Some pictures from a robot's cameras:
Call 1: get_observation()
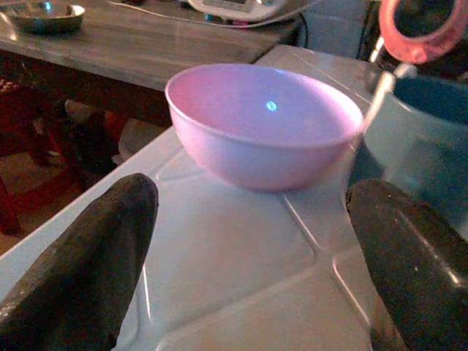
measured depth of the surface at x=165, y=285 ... 156 millimetres.
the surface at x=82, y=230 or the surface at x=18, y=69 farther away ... The surface at x=18, y=69.
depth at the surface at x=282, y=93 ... 274 millimetres.
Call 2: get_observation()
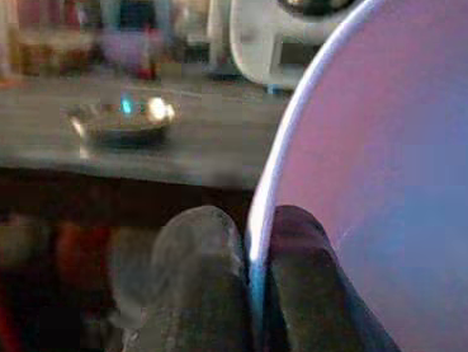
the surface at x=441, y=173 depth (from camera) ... 136 millimetres.
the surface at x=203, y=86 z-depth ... 909 millimetres.
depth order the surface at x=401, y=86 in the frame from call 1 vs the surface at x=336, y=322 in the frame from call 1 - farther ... The surface at x=401, y=86 in the frame from call 1.
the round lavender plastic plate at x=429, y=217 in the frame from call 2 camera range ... 135 millimetres.
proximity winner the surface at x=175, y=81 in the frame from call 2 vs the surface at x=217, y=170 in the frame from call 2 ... The surface at x=217, y=170 in the frame from call 2.
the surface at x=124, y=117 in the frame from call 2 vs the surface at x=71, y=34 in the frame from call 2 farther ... The surface at x=71, y=34 in the frame from call 2.
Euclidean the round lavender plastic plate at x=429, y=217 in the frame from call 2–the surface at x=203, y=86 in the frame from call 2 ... 798 millimetres.
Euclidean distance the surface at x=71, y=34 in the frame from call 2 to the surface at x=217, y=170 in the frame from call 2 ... 559 millimetres.
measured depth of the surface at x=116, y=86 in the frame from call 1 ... 431 millimetres.
